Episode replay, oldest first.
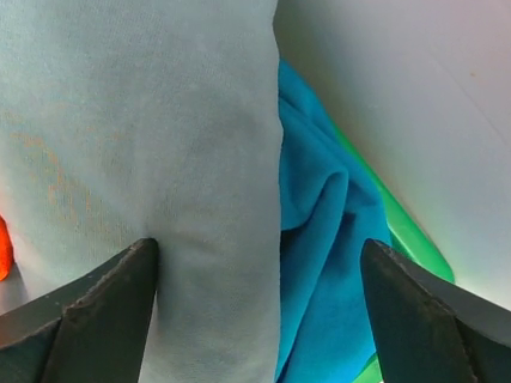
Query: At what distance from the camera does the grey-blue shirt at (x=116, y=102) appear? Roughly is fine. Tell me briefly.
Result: About 128 millimeters.
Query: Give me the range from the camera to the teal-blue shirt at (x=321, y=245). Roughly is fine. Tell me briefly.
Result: Roughly 168 millimeters from the viewpoint.
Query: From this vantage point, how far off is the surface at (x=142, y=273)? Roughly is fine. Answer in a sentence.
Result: It's roughly 131 millimeters from the lens.
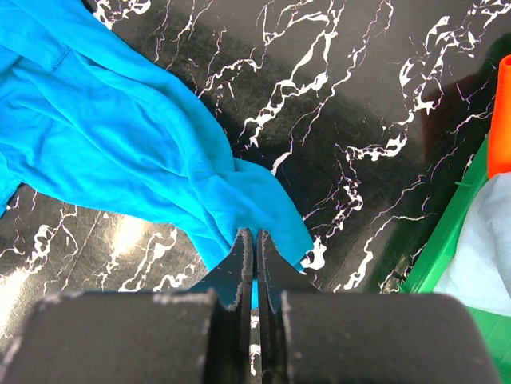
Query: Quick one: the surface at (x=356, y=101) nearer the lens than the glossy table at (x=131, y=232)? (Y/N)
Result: Y
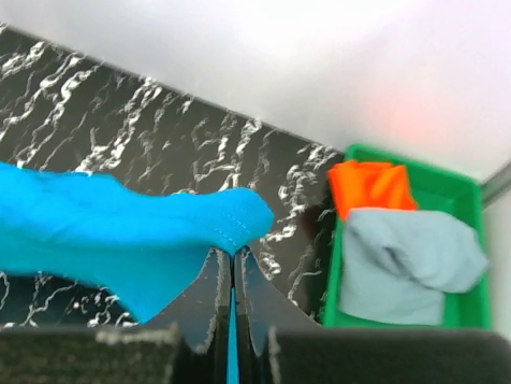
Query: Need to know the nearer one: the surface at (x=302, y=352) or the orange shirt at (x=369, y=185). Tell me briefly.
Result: Going with the surface at (x=302, y=352).
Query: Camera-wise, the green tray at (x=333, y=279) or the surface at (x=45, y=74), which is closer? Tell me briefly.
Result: Should be the green tray at (x=333, y=279).
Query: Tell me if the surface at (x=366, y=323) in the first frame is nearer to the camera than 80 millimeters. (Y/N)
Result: N
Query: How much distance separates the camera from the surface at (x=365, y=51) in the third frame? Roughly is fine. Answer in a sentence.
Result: The camera is 636 millimeters from the surface at (x=365, y=51) in the third frame.
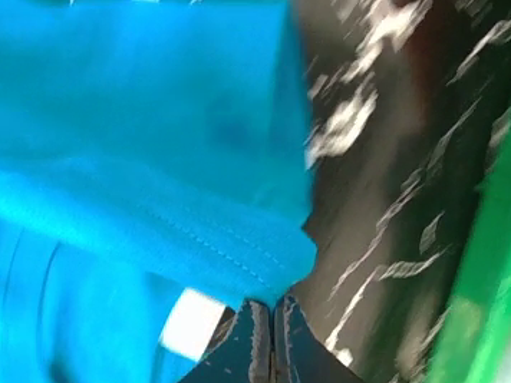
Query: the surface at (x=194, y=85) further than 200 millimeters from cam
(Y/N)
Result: Y
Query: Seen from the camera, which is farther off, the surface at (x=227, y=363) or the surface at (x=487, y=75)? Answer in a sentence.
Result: The surface at (x=487, y=75) is the farther one.
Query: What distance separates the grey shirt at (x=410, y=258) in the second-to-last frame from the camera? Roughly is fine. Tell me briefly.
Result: Close to 601 millimeters.
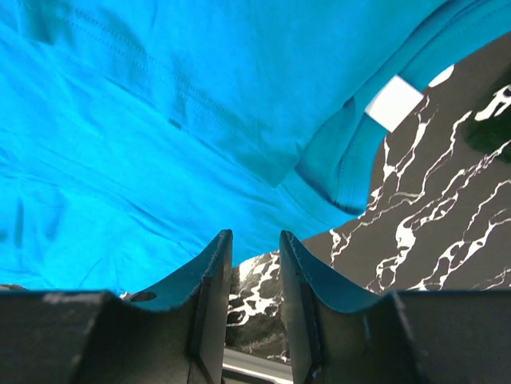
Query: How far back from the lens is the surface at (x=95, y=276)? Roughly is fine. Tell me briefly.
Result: Close to 295 millimeters.
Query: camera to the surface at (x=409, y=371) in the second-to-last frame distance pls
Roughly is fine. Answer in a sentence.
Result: That's 296 millimeters.
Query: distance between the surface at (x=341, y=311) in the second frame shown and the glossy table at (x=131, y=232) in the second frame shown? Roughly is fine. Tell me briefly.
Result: roughly 392 millimeters
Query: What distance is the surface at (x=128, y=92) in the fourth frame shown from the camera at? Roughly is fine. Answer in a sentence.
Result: The surface at (x=128, y=92) in the fourth frame shown sits about 251 millimeters away.
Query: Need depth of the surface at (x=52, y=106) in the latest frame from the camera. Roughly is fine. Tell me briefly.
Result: Roughly 195 millimeters.
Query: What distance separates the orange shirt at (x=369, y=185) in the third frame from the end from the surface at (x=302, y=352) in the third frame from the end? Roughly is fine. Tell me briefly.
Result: Roughly 683 millimeters in a straight line.
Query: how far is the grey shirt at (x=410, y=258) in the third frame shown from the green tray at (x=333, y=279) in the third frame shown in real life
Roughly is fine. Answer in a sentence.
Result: They're about 112 millimeters apart.
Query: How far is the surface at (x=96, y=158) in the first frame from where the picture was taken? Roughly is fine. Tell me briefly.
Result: Somewhere near 132 millimeters.
